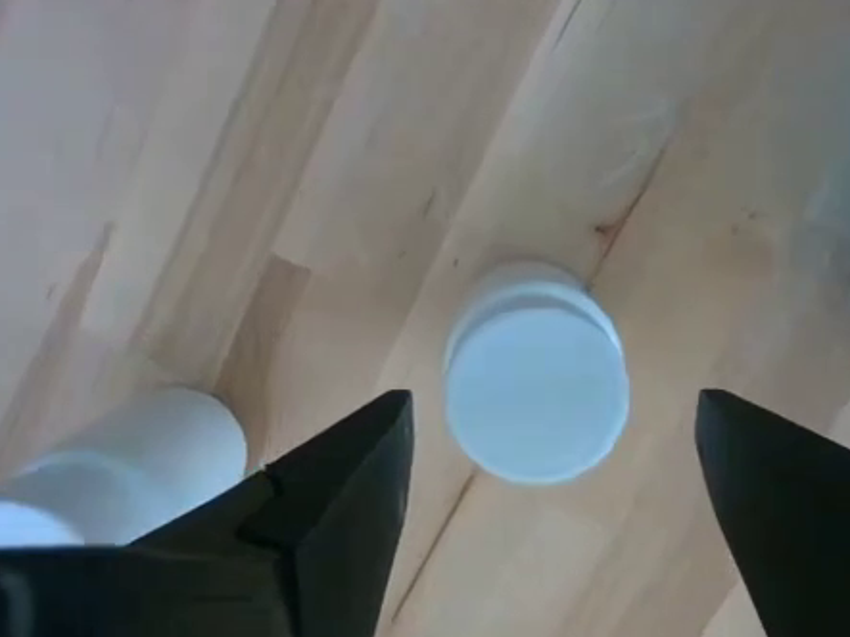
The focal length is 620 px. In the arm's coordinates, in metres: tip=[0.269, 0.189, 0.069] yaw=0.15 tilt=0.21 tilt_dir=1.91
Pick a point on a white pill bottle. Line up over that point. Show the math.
White pill bottle: at (534, 398)
Going straight down, the gripper lands at: (571, 415)
Gap right in the image ≈ -0.007 m
Gap up in the image ≈ 0.003 m
Image right, in the arm's axes = (cos(yaw), sin(yaw)) = (cos(0.15), sin(0.15)) = (0.989, 0.149)
Image up, in the arm's axes = (-sin(yaw), cos(yaw)) = (-0.149, 0.989)
Move = gap right × image right + gap up × image up = -0.007 × (0.989, 0.149) + 0.003 × (-0.149, 0.989) = (-0.007, 0.002) m
New position = tip + move = (0.269, 0.189) + (-0.007, 0.002) = (0.262, 0.191) m
Length of the move = √((-0.007)² + 0.002²) = 0.007 m
Already lined up (within 0.02 m)? 0.007 < 0.02, so yes
